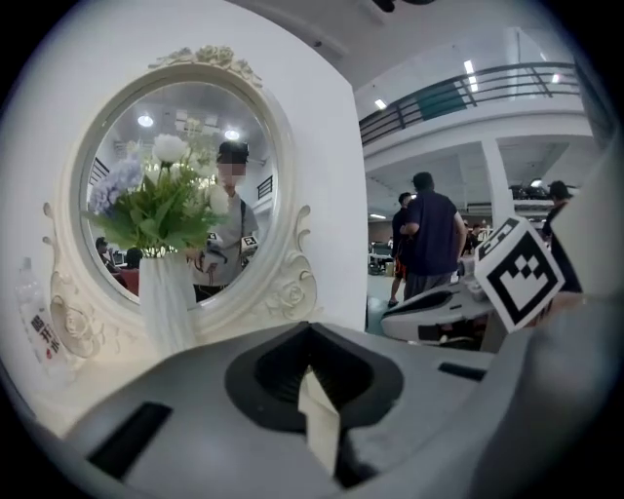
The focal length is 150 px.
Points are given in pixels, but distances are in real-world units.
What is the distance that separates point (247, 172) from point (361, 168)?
0.544 meters

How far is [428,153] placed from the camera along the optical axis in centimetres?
182.0

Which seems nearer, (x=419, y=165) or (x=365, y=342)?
(x=365, y=342)

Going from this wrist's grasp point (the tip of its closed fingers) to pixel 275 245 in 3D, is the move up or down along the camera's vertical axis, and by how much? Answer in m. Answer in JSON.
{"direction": "up", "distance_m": 0.064}

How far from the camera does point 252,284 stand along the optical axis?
0.293m

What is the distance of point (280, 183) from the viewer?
340 mm

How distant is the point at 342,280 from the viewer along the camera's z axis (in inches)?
20.78

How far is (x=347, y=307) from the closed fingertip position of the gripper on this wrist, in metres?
0.495

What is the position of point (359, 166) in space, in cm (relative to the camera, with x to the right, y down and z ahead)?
(22.5, -39.6, 62.5)

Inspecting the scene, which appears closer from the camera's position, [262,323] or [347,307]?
[262,323]

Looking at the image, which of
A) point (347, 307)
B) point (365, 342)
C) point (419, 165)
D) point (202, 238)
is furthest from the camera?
point (419, 165)

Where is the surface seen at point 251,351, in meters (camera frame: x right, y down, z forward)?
(-0.030, 0.051, 0.062)

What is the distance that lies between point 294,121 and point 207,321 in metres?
0.567

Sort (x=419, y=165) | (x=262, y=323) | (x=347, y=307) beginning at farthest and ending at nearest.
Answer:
1. (x=419, y=165)
2. (x=347, y=307)
3. (x=262, y=323)

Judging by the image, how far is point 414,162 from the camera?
2184mm

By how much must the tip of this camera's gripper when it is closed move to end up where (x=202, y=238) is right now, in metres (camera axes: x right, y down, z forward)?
(-0.189, -0.072, 0.102)

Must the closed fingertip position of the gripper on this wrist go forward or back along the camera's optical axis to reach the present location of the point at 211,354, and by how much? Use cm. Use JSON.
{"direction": "back", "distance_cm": 5.6}

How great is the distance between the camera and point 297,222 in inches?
14.37

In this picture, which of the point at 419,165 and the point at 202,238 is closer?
the point at 202,238

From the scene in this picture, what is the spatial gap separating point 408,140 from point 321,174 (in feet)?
9.259

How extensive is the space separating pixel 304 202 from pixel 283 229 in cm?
11.8

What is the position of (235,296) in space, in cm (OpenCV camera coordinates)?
(-15.4, 9.5, 27.1)

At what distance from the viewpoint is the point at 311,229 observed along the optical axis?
16.60 inches

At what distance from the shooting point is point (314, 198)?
43.1cm

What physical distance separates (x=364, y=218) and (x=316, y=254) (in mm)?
339

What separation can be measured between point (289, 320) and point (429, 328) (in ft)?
1.056

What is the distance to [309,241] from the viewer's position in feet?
1.368
